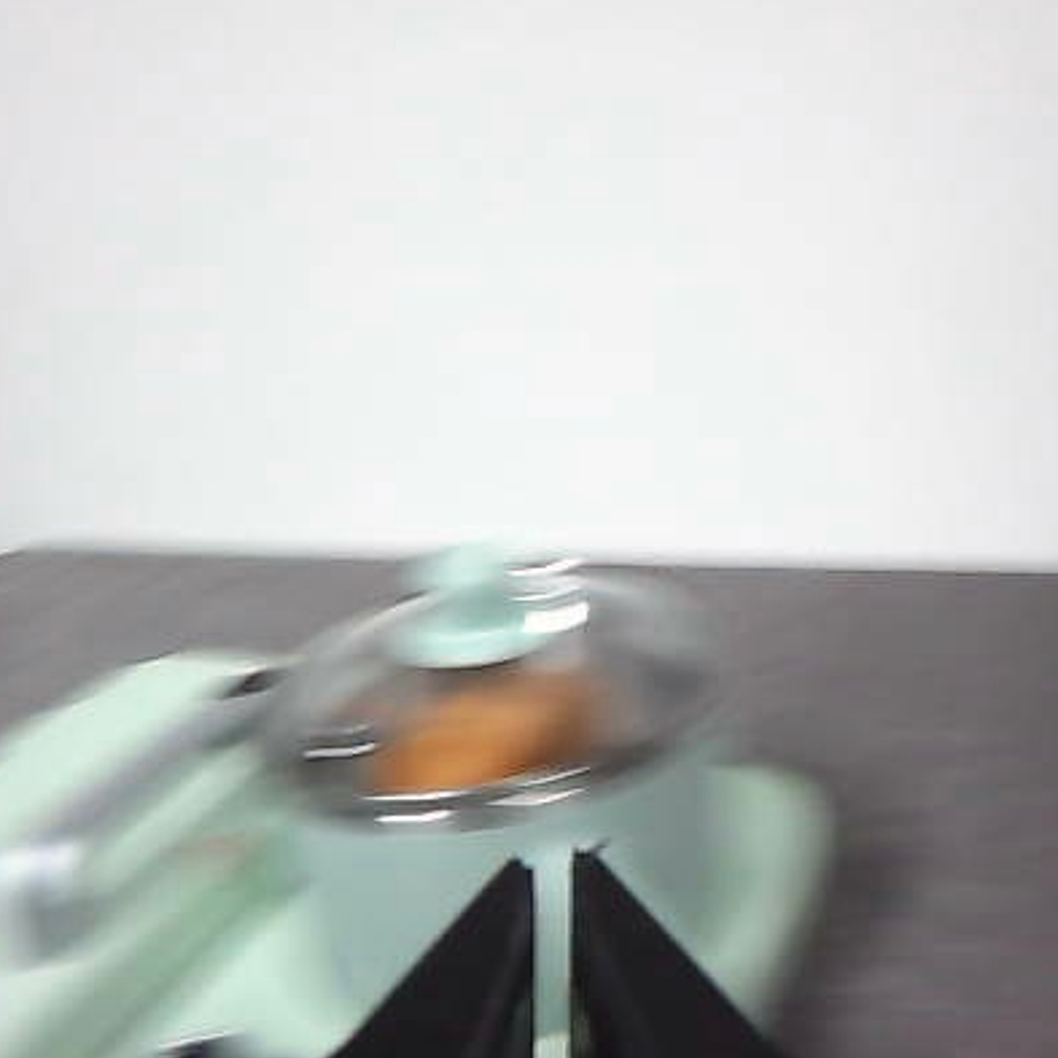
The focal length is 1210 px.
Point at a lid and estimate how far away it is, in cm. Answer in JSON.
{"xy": [520, 677], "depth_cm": 40.2}
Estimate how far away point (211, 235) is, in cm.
88.5
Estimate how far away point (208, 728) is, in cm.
44.9
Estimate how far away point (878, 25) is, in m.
0.649
